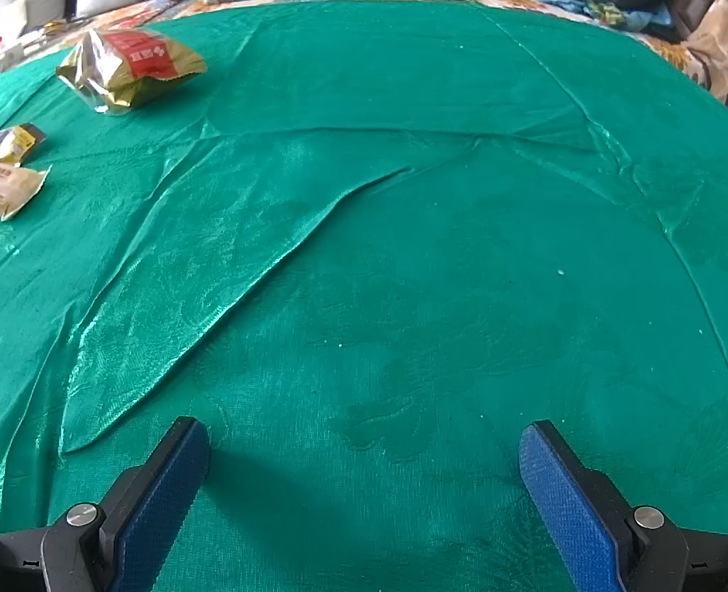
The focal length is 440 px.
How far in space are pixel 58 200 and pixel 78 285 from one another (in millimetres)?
81

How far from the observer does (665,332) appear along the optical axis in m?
0.144

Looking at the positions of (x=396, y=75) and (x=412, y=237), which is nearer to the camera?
(x=412, y=237)

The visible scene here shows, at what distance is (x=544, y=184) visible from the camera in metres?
0.200

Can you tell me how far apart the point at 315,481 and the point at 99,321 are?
0.338 ft

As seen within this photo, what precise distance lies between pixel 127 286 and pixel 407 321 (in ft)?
0.361

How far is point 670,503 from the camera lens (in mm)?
102

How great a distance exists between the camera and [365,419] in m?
0.125

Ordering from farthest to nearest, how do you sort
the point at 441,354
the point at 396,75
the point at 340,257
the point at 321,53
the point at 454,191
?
1. the point at 321,53
2. the point at 396,75
3. the point at 454,191
4. the point at 340,257
5. the point at 441,354

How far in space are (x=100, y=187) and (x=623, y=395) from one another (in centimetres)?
26.1

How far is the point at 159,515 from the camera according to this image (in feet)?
0.256

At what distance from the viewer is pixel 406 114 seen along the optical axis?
24.2cm

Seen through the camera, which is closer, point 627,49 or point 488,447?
point 488,447

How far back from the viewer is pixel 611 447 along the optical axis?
11.6 cm

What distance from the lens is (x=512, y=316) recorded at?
5.85 inches

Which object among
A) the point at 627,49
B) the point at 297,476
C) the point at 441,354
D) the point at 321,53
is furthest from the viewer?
the point at 627,49

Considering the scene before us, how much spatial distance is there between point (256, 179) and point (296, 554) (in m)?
0.163

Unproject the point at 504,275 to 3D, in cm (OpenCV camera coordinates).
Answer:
(5.3, -0.8, 16.1)

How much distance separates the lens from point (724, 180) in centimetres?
22.2

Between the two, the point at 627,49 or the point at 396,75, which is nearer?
the point at 396,75

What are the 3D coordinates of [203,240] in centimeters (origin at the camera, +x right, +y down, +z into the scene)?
(-6.6, -2.3, 17.3)

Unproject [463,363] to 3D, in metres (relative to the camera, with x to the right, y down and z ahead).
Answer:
(0.032, 0.021, 0.137)

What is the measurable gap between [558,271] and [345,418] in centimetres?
10.1
